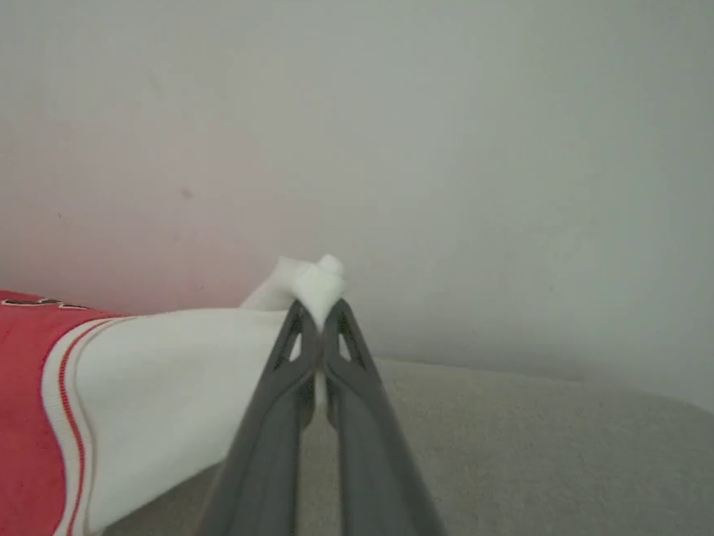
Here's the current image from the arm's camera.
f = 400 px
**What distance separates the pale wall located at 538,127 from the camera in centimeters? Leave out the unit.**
27.8

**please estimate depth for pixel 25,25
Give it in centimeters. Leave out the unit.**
25.8

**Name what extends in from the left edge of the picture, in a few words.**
red and white fabric

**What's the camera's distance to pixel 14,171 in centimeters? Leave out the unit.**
33.1

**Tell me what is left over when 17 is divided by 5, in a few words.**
a remainder of 2

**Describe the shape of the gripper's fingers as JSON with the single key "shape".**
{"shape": "long and tapered, narrowing towards the tips"}

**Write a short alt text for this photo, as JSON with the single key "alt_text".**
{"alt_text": "A gripper's two dark fingers pinch a piece of red and white fabric above a grey surface, with a pale wall behind."}

